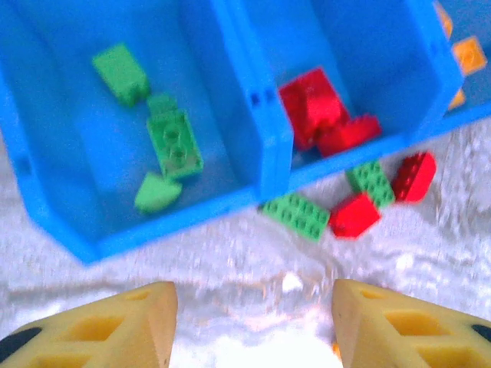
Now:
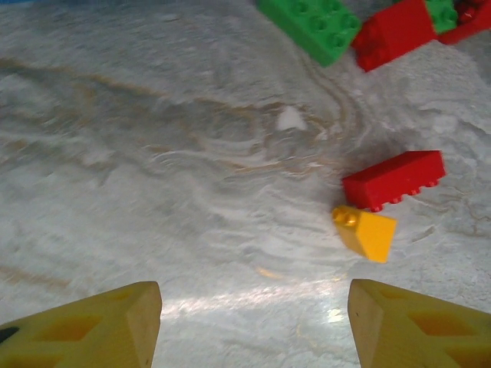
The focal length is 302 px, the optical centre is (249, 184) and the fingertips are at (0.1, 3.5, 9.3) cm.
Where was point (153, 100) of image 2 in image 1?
[196, 289]
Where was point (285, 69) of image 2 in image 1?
[283, 248]
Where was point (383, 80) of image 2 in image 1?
[353, 240]
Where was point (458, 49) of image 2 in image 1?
[403, 207]
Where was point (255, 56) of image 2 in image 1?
[261, 244]
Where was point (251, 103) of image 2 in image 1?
[262, 276]
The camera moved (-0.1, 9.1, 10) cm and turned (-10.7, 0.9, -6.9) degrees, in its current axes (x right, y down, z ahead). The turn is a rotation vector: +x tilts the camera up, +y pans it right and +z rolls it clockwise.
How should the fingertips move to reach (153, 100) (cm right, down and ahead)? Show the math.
Same point in image 1: (196, 289)
Lens distortion: small
With the camera's turn undone = (196, 289) rotated by (10.7, -0.9, 6.9) degrees = (185, 222)
Parallax in y = 222 - 100 = 122 px
Pixels from centre = 222 - 184 = 38 px
Depth = (focal length * move down - pixels from centre * move ahead) / parallax = (302 * 9.1 - 38 * 10) / 122 = (2748.2 - 380) / 122 = 2368.2 / 122 = 19.4 cm
Right of the camera = (x - centre x) * depth / focal length = (153 - 249) * 19.4 / 302 = -6.2 cm
Down from the camera = (y - centre y) * depth / focal length = (100 - 184) * 19.4 / 302 = -5.4 cm
From the fingertips = (right, down, depth) - fingertips = (-6.2, -5.4, 19.4) - (0.1, 3.5, 9.3) = (-6.3, -8.9, 10.1) cm
Between the fingers? no
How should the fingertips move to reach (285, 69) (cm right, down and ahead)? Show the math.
Same point in image 1: (283, 248)
Lens distortion: small
With the camera's turn undone = (283, 248) rotated by (10.7, -0.9, 6.9) degrees = (273, 194)
Parallax in y = 194 - 69 = 125 px
Pixels from centre = 194 - 184 = 10 px
Depth = (focal length * move down - pixels from centre * move ahead) / parallax = (302 * 9.1 - 10 * 10) / 125 = (2748.2 - 100) / 125 = 2648.2 / 125 = 21.2 cm
Right of the camera = (x - centre x) * depth / focal length = (285 - 249) * 21.2 / 302 = 2.5 cm
Down from the camera = (y - centre y) * depth / focal length = (69 - 184) * 21.2 / 302 = -8.1 cm
From the fingertips = (right, down, depth) - fingertips = (2.5, -8.1, 21.2) - (0.1, 3.5, 9.3) = (2.4, -11.6, 11.9) cm
Between the fingers? no
